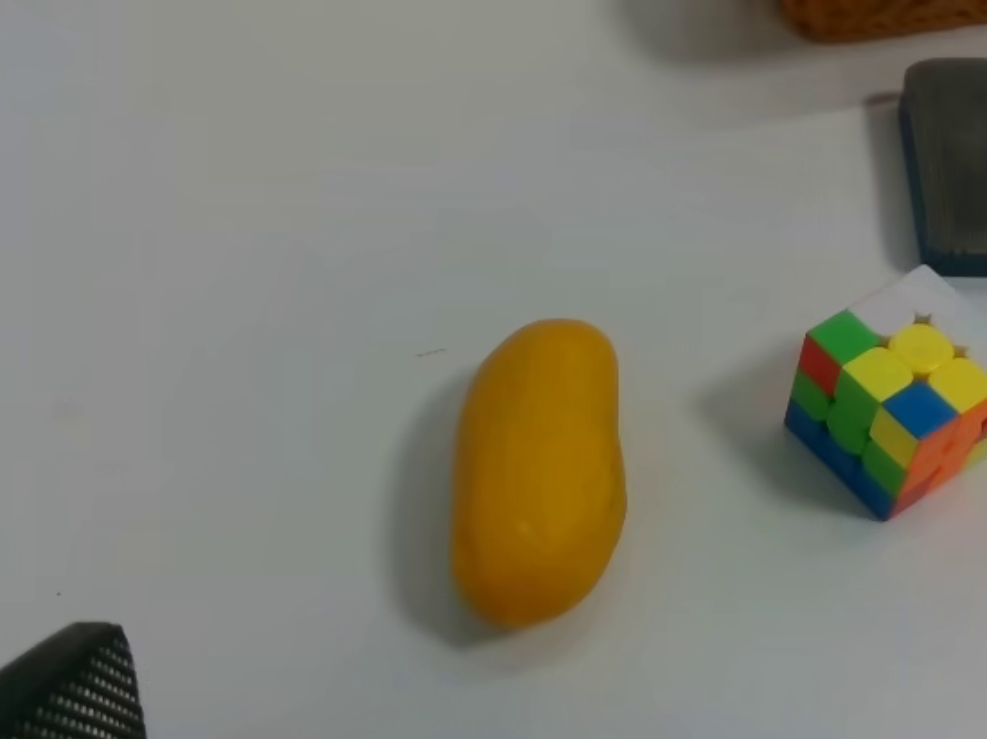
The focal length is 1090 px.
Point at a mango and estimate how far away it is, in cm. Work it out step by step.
Location: (536, 468)
Endpoints: (453, 474), (622, 474)
Apparent size = 622 - 453 = 169 px
Real size: about 5.0 cm
Distance = focal length * real size / apparent size = 1090 * 5.0 / 169 = 32.2 cm
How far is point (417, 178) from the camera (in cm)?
43.9
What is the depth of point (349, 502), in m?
0.358
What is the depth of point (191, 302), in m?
0.406
